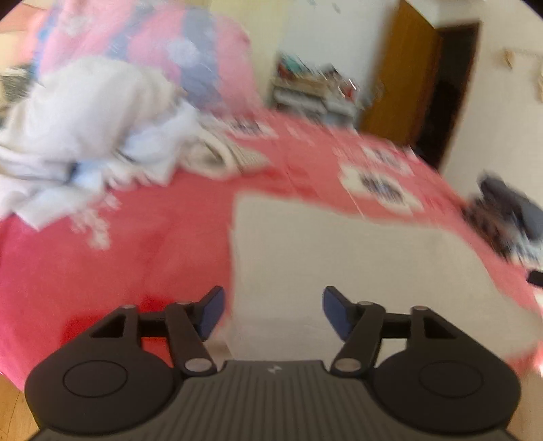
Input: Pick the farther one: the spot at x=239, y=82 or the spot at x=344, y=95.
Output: the spot at x=344, y=95
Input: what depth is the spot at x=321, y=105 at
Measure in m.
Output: 2.07 m
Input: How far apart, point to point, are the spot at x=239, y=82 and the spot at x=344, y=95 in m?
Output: 1.66 m
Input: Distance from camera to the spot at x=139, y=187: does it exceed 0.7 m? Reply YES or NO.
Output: NO
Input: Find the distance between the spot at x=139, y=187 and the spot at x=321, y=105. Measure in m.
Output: 2.16 m
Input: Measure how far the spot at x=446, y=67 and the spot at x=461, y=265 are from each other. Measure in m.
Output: 3.06 m
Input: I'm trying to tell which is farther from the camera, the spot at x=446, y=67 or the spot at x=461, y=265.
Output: the spot at x=446, y=67
